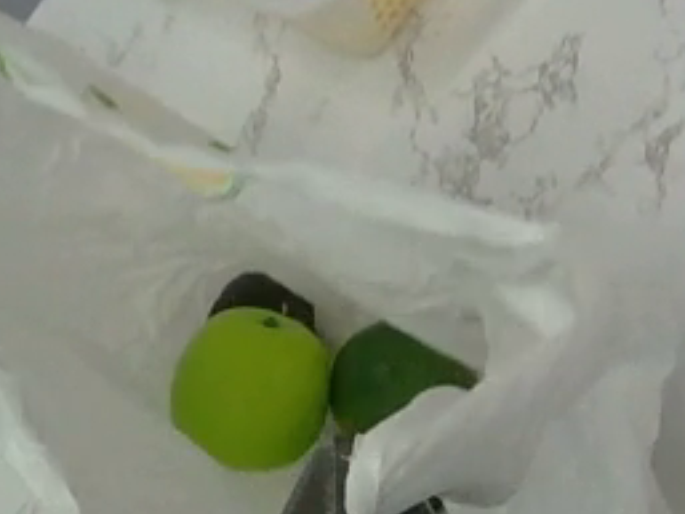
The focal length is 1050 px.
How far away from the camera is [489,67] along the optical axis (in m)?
0.628

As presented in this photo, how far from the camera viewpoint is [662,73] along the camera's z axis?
0.577 meters

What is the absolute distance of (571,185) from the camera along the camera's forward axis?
570mm

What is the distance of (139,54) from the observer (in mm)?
763

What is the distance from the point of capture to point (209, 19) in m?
0.749

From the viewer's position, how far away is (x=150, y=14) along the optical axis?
30.61 inches

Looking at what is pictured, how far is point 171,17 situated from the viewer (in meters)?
0.766

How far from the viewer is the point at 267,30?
2.363ft
